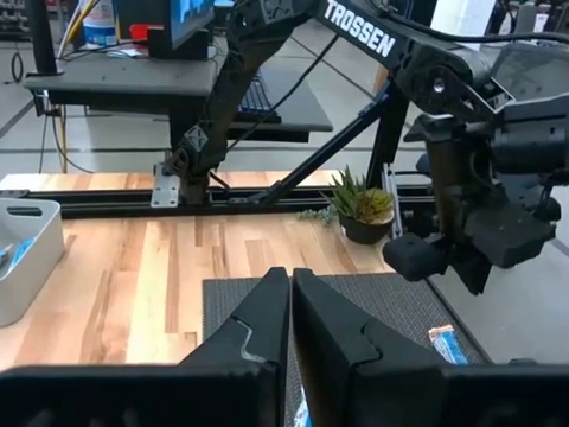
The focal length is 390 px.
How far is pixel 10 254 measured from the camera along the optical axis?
0.56 meters

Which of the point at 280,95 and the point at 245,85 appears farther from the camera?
the point at 280,95

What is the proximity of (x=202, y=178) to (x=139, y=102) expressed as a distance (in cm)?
37.9

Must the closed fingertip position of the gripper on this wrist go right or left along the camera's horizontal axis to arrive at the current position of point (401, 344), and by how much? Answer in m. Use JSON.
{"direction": "right", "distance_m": 0.018}

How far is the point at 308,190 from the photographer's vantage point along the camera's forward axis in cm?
81.2

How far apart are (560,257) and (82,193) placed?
2386 millimetres

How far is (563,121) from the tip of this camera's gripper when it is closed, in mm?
333

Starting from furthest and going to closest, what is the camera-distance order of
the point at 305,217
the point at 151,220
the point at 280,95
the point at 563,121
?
the point at 280,95 > the point at 305,217 > the point at 151,220 > the point at 563,121

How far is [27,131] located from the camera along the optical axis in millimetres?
2932

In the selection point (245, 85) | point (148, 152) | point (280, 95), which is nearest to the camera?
point (245, 85)

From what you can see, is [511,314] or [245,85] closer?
[245,85]

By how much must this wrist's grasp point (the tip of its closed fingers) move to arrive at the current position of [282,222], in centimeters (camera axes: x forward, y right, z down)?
(63.0, -0.6, -0.3)

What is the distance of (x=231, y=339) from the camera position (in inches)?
2.55

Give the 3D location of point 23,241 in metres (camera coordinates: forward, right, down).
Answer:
(0.598, -0.432, 0.046)

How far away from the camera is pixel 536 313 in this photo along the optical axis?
179.1 cm

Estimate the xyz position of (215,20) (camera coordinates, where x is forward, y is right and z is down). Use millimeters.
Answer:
(1223, -225, -621)

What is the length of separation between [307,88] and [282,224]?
72.8cm

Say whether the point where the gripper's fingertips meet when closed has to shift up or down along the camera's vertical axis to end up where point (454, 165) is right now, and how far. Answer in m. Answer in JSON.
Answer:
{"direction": "up", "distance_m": 0.068}

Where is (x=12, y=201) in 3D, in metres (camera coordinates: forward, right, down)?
(0.582, -0.438, -0.020)

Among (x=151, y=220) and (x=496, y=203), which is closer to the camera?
(x=496, y=203)

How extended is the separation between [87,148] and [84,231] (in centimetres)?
244.5

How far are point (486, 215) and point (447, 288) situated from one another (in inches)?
10.64

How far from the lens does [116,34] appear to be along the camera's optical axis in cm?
119.4

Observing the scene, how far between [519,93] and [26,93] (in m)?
4.09

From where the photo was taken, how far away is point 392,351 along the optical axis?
6.3 centimetres

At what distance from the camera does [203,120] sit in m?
0.62

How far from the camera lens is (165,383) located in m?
0.03
